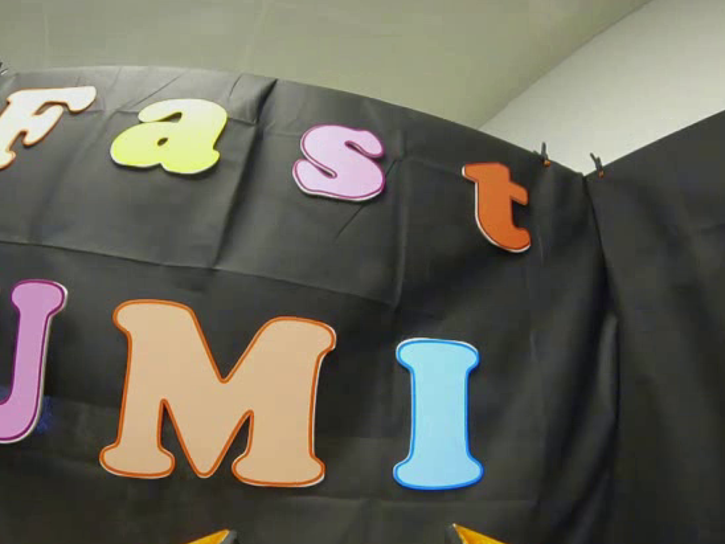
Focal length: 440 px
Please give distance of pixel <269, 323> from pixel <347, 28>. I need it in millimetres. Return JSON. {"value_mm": 2193}
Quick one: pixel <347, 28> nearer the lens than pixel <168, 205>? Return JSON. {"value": false}
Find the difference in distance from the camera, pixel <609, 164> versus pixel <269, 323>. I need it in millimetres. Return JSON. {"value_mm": 474}
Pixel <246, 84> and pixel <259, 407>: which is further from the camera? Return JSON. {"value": "pixel <246, 84>"}
